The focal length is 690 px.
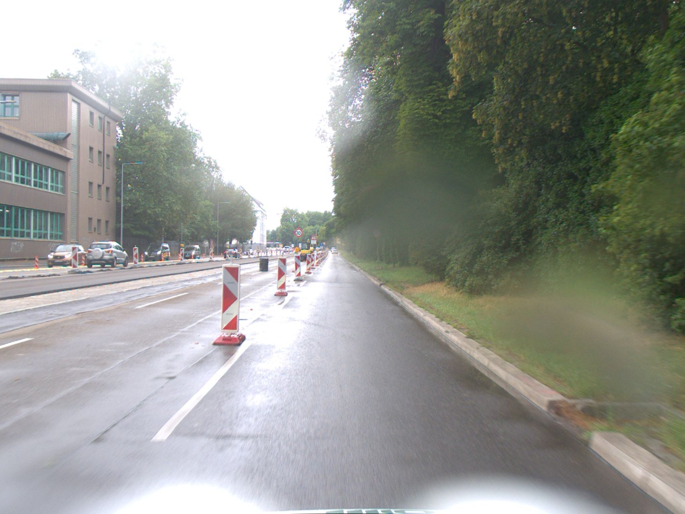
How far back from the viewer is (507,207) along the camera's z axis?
66.0 ft

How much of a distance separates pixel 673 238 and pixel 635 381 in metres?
3.99

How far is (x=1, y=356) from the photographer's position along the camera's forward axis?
8.82 m

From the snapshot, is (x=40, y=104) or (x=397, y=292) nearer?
(x=397, y=292)

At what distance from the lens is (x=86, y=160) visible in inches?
2872

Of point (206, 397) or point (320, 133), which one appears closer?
point (206, 397)

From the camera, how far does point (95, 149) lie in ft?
249

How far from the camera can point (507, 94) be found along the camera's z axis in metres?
17.9

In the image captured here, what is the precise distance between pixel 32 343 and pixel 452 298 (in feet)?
37.9

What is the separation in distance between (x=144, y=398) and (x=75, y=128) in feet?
231

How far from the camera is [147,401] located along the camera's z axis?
6.45 meters

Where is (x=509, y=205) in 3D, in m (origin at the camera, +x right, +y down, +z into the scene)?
(4.85, -1.43, 20.06)

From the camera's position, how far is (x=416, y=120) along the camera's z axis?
25.7m

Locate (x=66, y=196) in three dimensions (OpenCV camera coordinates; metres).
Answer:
(-27.03, -5.66, 67.63)

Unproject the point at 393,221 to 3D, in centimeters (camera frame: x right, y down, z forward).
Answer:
(385, -256, 5221)

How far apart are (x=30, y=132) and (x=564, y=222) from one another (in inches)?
2476

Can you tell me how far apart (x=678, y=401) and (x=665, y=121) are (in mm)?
5677

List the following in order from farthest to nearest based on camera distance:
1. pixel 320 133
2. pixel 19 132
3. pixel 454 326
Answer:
1. pixel 19 132
2. pixel 320 133
3. pixel 454 326

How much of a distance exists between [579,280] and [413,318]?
5231 millimetres

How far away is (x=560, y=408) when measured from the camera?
21.7ft

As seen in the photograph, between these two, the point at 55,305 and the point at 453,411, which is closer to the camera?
the point at 453,411

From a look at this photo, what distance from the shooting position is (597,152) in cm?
1696

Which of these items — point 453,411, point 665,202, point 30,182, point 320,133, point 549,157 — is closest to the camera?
point 453,411
